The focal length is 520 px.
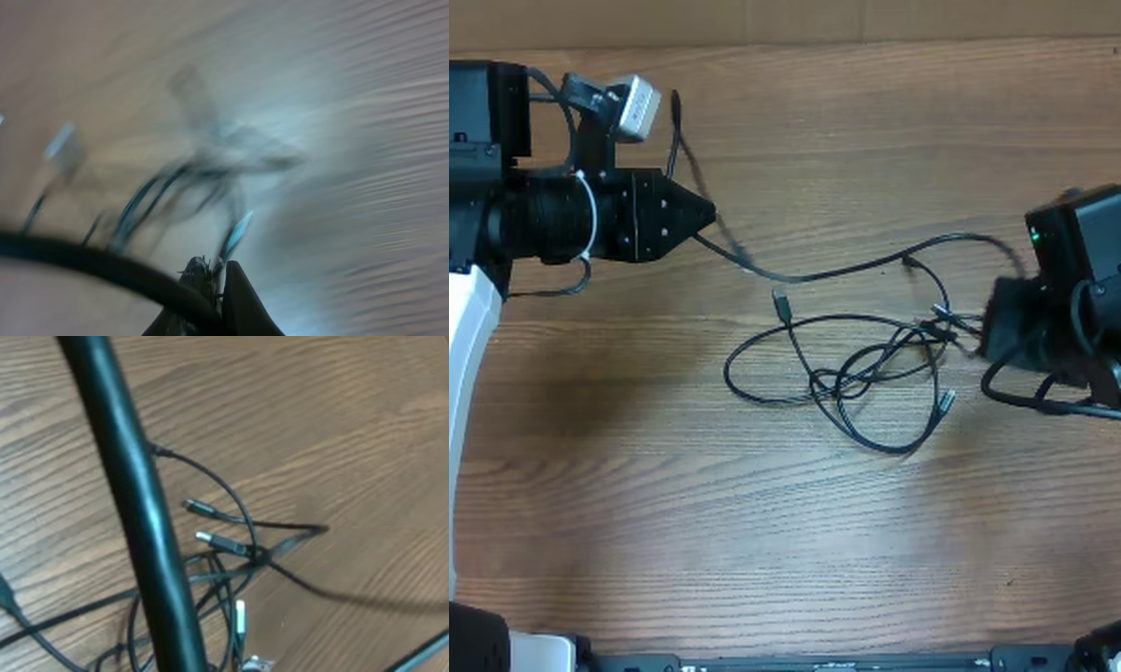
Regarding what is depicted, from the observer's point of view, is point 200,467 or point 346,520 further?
point 346,520

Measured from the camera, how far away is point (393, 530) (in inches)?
25.75

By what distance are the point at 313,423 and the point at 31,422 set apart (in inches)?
12.80

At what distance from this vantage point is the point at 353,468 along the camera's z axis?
630 mm

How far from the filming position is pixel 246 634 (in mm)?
467

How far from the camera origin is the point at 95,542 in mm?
395

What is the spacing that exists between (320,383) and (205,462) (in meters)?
0.225

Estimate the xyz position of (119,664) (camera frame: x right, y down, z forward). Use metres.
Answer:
(-0.076, 0.118, 0.384)

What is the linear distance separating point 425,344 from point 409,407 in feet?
0.512

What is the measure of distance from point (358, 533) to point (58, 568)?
1.180ft

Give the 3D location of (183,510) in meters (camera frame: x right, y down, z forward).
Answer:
(-0.035, 0.006, 0.452)

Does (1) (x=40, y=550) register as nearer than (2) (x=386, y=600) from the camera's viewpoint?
Yes

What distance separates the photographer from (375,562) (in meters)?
0.616

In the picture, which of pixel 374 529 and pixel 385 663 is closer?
pixel 385 663

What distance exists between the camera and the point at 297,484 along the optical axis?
55.8 centimetres

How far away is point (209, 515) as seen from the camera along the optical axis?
47.0 centimetres

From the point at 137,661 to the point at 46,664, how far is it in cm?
7.0

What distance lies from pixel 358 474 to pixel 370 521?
5.9 cm

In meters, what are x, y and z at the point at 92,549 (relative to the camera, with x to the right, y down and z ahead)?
(-0.098, 0.034, 0.391)

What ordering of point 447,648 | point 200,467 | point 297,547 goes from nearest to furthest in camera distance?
point 200,467 → point 297,547 → point 447,648

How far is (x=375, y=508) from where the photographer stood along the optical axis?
2.105 feet

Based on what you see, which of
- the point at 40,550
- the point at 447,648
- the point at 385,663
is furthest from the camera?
the point at 447,648

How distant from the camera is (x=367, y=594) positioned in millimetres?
593
